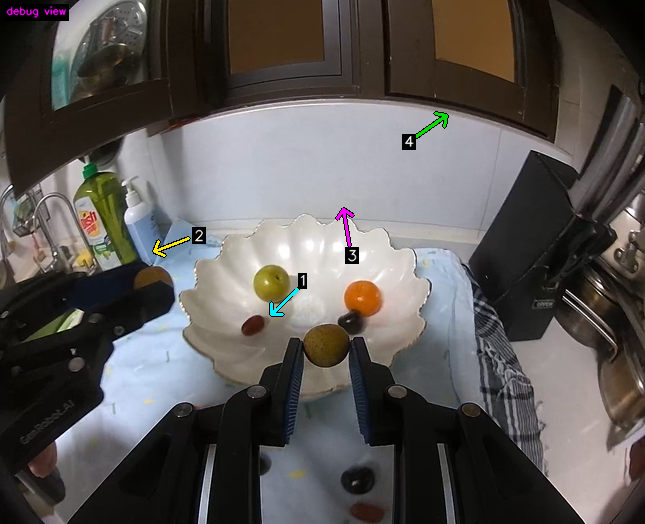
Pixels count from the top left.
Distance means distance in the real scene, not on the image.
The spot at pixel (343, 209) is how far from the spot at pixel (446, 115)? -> 220 mm
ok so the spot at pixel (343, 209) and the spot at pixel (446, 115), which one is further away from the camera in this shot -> The spot at pixel (343, 209)
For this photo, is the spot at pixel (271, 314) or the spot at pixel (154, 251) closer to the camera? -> The spot at pixel (271, 314)
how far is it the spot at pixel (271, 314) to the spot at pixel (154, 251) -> 296 mm
